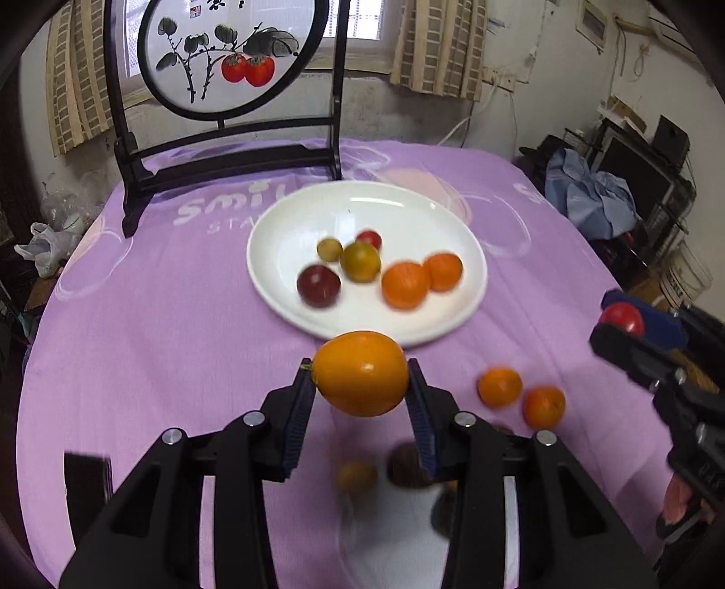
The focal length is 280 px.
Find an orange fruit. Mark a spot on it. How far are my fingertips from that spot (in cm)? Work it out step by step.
Where the fingertips would meet: pixel (357, 371), depth ≈ 13.1 cm
Orange fruit: pixel (360, 373), depth ≈ 9.6 cm
Ahead = object depth - fingertip depth = 9.6 - 13.1 = -3.5 cm
Right of the fingertips ≈ 0.1 cm
Down from the fingertips ≈ -0.8 cm
Distance = sqrt(ahead^2 + right^2 + down^2) = sqrt((-3.5)^2 + 0.1^2 + (-0.8)^2) = 3.6 cm
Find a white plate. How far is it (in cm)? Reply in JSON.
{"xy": [290, 226], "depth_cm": 31.9}
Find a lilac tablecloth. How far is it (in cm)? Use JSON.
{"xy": [159, 325], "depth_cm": 22.8}
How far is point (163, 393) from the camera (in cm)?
18.9
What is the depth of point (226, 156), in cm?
35.5
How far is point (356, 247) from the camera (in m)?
0.26
